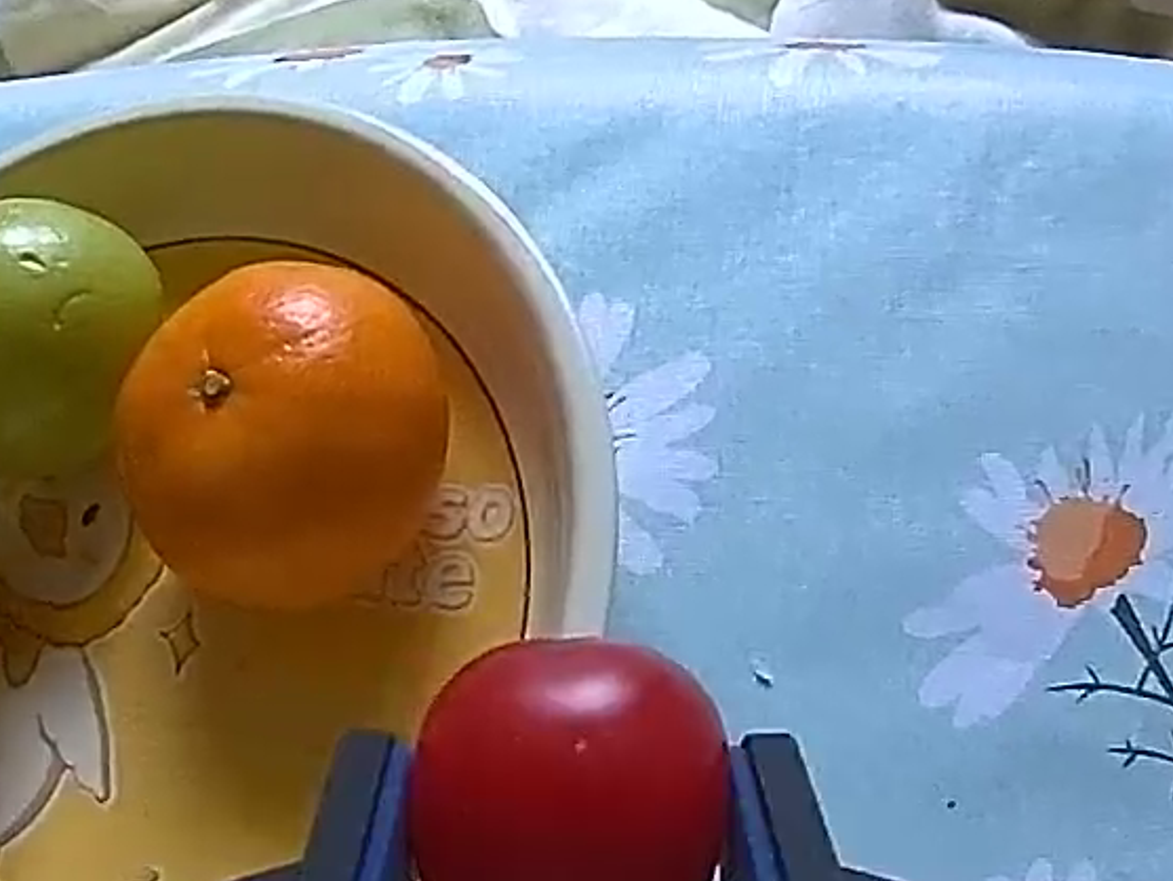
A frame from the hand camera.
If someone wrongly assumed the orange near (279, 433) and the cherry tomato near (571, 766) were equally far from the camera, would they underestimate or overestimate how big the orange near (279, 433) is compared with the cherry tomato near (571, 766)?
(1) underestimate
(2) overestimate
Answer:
(1)
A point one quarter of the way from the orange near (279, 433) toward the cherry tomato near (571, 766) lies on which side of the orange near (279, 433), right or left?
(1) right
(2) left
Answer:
(1)
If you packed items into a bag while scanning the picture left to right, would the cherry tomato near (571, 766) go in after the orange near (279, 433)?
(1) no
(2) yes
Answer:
(2)
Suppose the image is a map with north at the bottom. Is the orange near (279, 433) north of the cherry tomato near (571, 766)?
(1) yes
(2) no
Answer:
(2)
